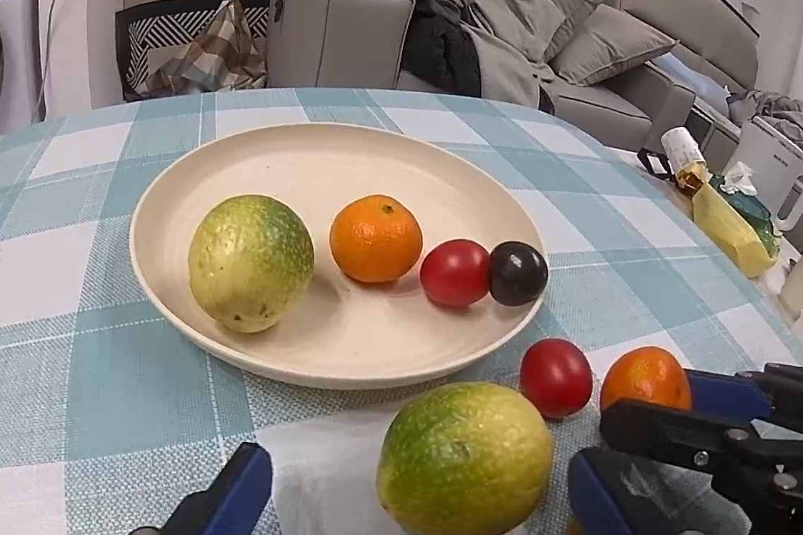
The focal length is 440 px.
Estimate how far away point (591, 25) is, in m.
1.121
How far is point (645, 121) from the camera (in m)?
1.229
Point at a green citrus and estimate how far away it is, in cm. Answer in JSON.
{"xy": [251, 263], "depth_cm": 13.3}
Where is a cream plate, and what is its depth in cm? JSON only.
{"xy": [303, 168], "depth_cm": 24.8}
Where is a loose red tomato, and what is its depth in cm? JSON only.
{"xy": [554, 377], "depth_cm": 15.9}
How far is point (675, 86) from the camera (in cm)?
117.6
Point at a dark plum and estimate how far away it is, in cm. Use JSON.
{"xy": [519, 273], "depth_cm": 17.2}
